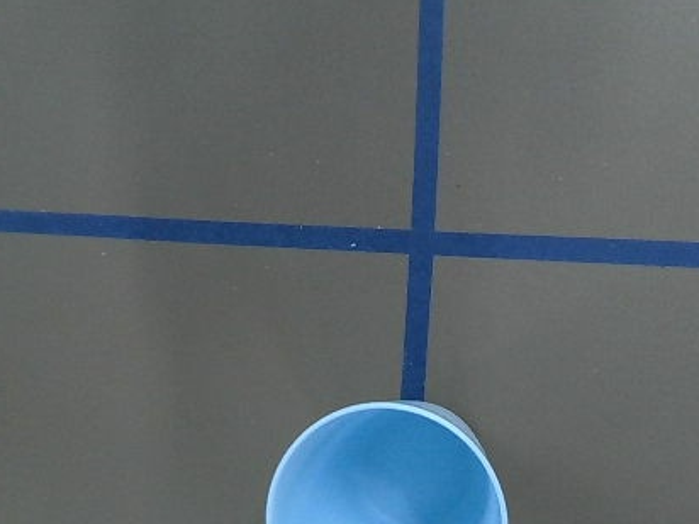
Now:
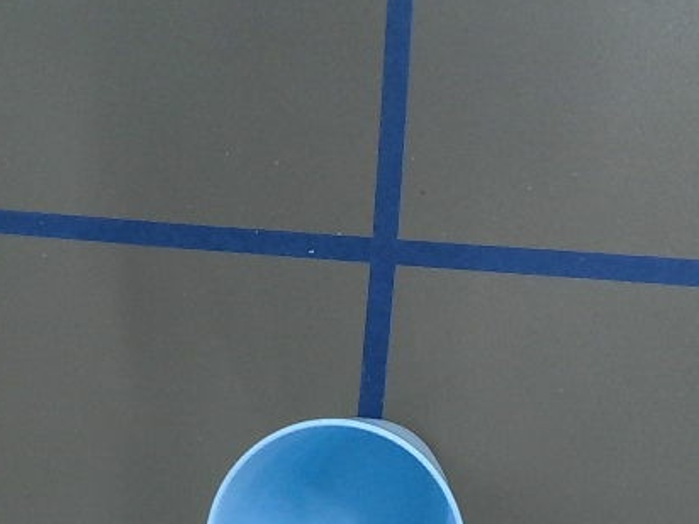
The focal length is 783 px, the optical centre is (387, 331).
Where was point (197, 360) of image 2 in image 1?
[248, 350]
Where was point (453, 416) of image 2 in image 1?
[492, 398]
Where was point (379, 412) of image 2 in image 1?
[421, 395]
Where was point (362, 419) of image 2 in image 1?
[405, 402]
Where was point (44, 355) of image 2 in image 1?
[105, 348]
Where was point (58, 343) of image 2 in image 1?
[117, 337]
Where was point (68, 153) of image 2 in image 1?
[122, 157]
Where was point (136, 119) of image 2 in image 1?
[185, 123]
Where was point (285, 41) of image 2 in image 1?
[324, 45]
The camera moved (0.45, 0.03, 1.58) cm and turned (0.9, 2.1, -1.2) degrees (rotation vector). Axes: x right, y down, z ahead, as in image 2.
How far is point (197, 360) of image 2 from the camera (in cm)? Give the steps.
In image 1: (248, 350)
Lens distortion: small
Without the rotation = (248, 350) rotated by (-0.9, -2.1, 1.2) degrees = (218, 359)
Shift in x = 218 - 197 = 21 px
Pixels from centre = 218 - 387 = -169 px
Depth = (focal length * move right - pixels from centre * move ahead) / shift = (783 * 0.45 - (-169) * 1.58) / 21 = (352.35 - (-267.02)) / 21 = 619.37 / 21 = 29.5 cm
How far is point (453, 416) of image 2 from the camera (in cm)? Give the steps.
In image 1: (492, 398)
Lens distortion: small
Without the rotation = (492, 398) rotated by (-0.9, -2.1, 1.2) degrees = (462, 412)
Shift in x = 462 - 453 = 9 px, too small to triangulate
Depth by eye: about 29.1 cm
